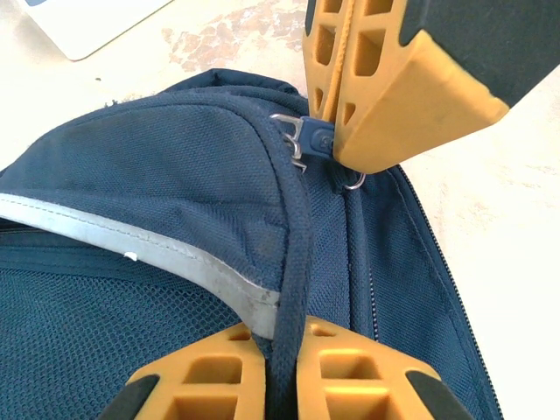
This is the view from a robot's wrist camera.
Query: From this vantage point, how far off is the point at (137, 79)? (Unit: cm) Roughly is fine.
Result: About 34 cm.
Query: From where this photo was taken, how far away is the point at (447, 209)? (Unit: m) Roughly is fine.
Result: About 0.21 m.
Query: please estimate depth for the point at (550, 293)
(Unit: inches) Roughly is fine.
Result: About 7 in.
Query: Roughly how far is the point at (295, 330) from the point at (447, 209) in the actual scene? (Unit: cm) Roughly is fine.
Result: About 17 cm.
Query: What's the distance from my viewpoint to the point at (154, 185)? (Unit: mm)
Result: About 116 mm.
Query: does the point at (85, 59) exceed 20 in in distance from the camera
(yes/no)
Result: No.
